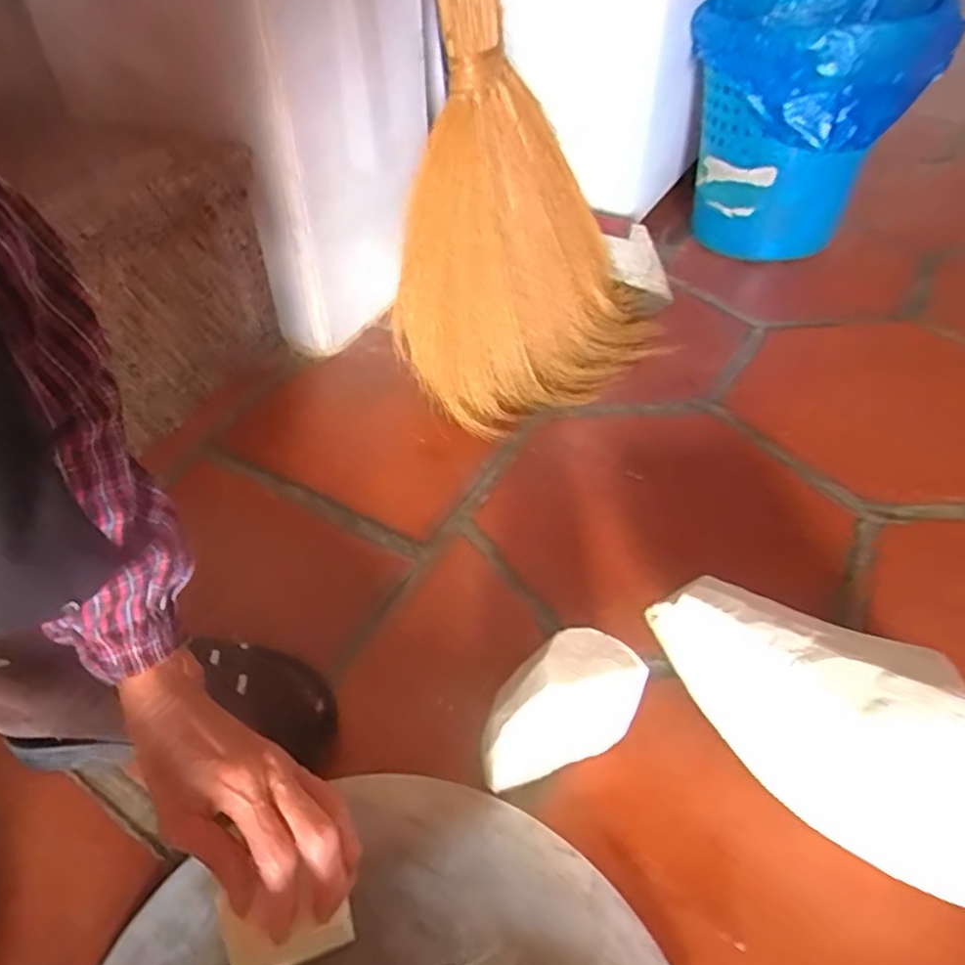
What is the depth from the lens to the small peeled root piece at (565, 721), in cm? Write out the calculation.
Opposite edges: (628, 646), (488, 787)
True span parallel to the image plane ≈ 11.6 cm
Span in pixels = √((628 − 488)² + (787 − 646)²) = 199 px
Focal length ≈ 670 px
Distance = focal length × true span / span in pixels = 670 × 11.6 / 199 = 39.1 cm
